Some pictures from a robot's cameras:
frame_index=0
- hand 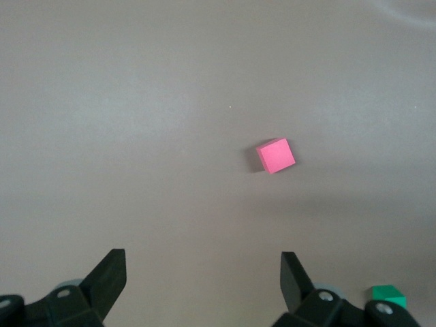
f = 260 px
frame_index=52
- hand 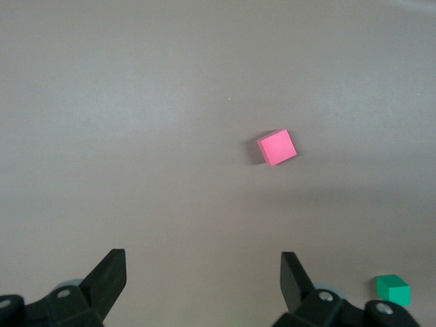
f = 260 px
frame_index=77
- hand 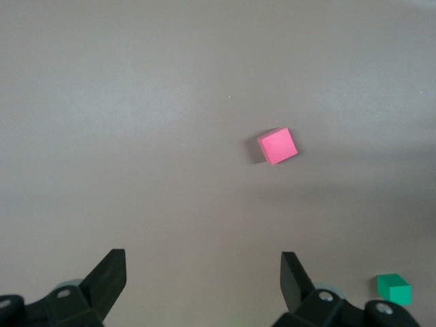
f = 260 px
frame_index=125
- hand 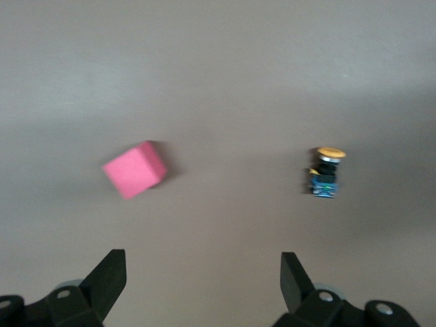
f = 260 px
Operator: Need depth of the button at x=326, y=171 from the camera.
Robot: 41.6 cm
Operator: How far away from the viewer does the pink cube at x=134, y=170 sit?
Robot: 37.8 cm
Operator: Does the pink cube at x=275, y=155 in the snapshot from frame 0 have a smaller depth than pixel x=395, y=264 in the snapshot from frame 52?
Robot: yes
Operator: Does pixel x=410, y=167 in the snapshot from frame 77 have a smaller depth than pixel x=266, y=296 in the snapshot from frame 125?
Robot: no
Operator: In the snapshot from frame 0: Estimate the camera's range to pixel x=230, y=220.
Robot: 64.0 cm
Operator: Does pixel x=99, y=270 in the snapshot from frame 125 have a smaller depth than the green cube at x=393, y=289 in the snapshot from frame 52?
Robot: yes
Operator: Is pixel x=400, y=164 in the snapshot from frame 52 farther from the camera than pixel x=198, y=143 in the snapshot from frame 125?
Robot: yes
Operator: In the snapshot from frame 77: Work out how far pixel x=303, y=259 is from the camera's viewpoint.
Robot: 65.1 cm
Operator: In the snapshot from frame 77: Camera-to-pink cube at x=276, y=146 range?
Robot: 54.9 cm
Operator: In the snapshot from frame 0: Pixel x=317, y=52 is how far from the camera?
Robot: 59.7 cm
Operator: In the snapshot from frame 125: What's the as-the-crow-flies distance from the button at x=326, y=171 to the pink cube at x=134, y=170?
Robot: 29.3 cm
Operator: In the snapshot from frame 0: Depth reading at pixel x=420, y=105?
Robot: 61.2 cm
